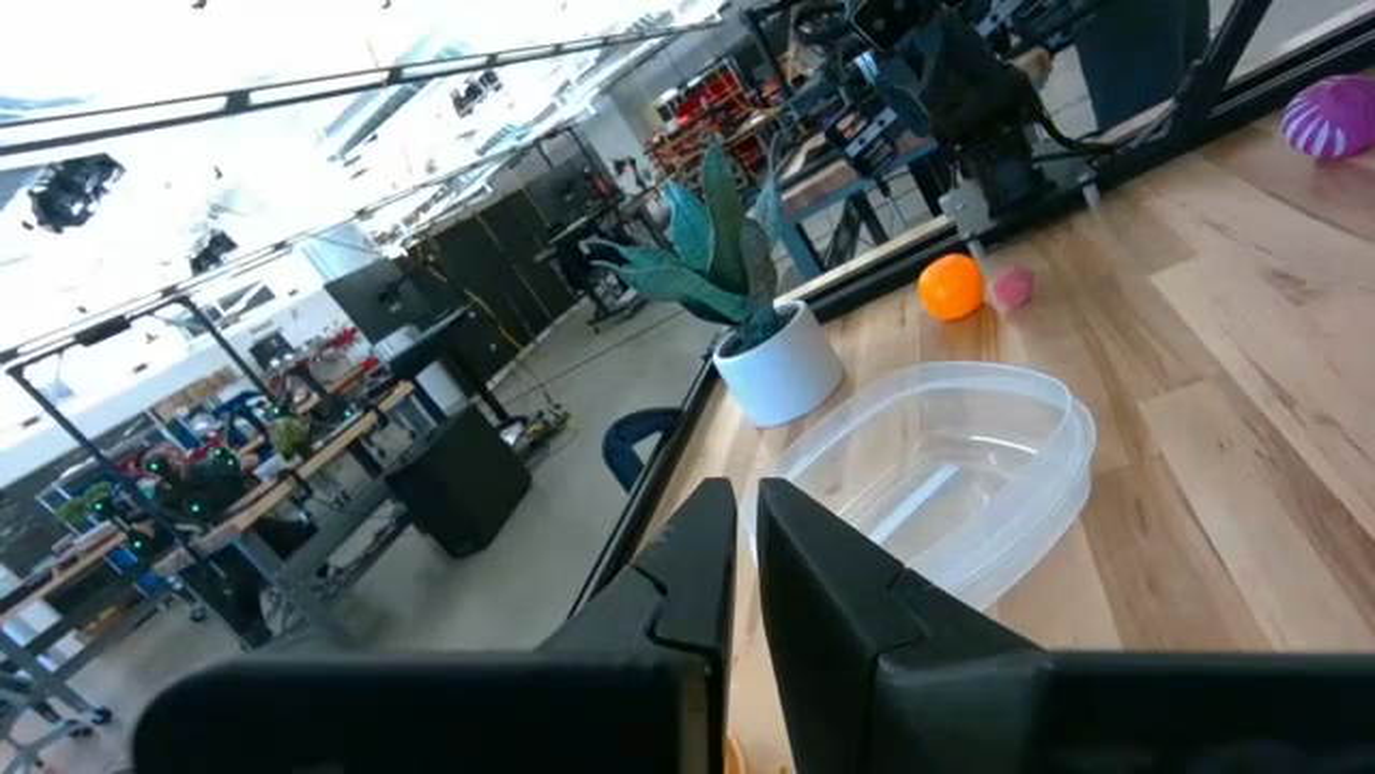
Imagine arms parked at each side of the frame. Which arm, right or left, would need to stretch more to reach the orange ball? left
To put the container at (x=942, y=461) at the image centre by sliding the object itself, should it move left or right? left
